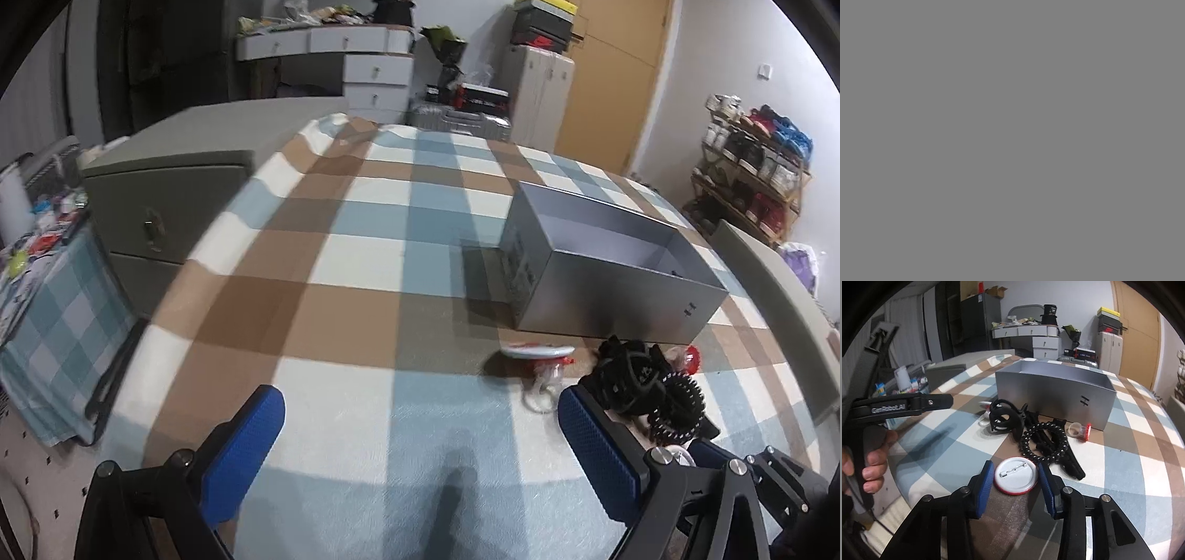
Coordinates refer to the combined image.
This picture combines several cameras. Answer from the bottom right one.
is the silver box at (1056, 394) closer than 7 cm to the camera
no
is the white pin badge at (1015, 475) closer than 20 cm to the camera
yes
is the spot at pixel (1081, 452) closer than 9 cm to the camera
no
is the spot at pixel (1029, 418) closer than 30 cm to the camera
yes
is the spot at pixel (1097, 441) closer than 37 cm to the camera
yes
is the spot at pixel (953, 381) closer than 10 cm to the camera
no
